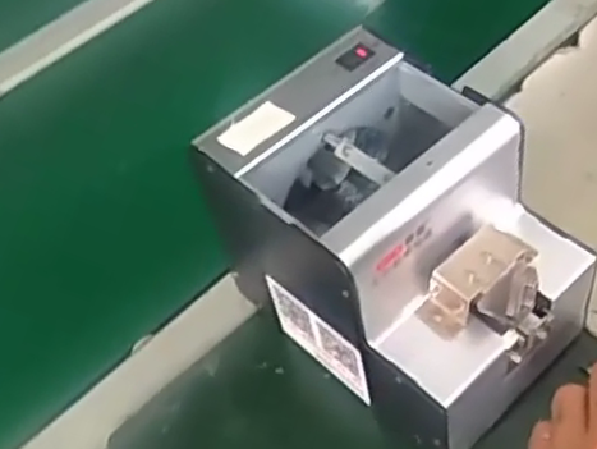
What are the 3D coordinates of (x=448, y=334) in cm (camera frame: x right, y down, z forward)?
(7.6, 5.6, 42.2)

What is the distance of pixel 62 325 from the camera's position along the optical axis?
649 mm

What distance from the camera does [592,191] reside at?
56.1 centimetres

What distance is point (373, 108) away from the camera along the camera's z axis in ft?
1.559

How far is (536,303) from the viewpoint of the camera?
431mm

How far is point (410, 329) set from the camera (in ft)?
1.399

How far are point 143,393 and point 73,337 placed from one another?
0.146 meters

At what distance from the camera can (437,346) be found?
0.421m

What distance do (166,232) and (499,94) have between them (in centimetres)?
27.7

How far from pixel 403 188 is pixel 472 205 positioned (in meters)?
0.070

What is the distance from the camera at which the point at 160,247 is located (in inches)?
26.10

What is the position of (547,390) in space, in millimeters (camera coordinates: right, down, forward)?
(143, 95, 471)

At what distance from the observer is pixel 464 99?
437 millimetres

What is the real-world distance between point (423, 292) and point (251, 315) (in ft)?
0.463

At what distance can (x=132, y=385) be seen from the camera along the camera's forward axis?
0.526 m

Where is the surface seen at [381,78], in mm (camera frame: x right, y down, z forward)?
(46, -80, 465)

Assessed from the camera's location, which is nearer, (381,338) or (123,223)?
(381,338)

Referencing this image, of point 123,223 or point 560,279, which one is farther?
point 123,223

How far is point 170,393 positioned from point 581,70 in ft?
1.268

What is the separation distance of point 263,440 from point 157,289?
0.210m
